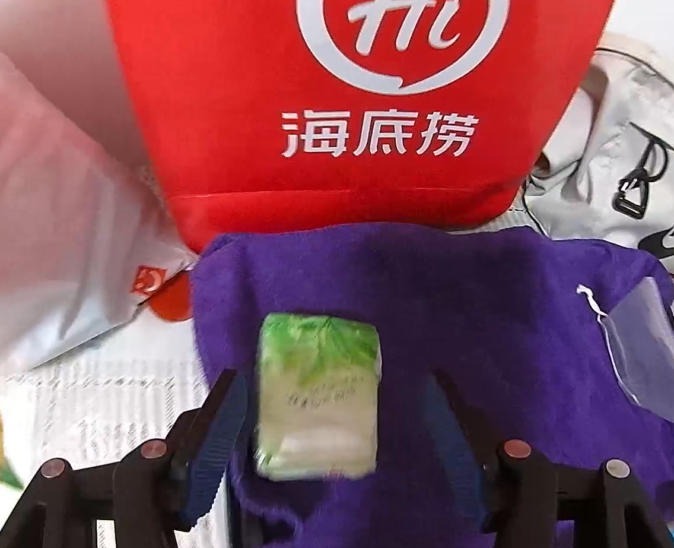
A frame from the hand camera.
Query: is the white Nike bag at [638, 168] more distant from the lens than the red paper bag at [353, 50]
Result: Yes
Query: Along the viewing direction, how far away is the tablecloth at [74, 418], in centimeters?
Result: It's 15.6 centimeters away.
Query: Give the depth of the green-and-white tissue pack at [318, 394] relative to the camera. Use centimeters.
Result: The camera is 15.6 centimeters from the green-and-white tissue pack at [318, 394].
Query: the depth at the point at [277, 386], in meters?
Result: Somewhere near 0.155 meters.
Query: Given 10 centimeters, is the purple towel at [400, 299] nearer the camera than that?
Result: No
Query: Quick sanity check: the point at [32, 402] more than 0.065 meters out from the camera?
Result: Yes
